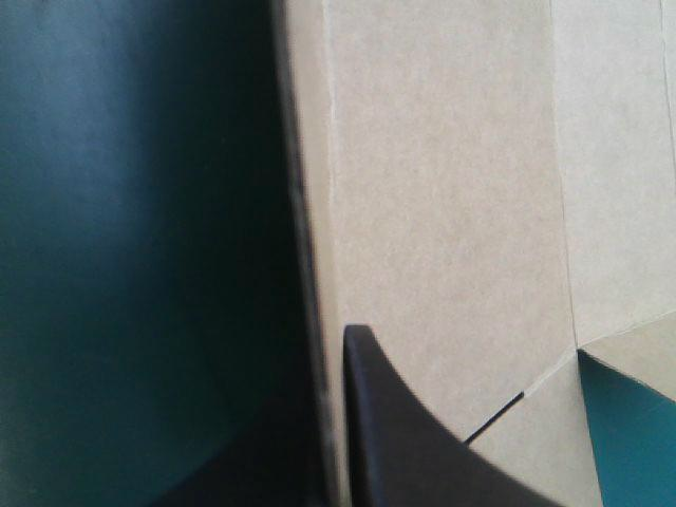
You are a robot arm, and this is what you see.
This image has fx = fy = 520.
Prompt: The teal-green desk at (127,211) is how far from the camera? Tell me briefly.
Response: Depth: 21.5 cm.

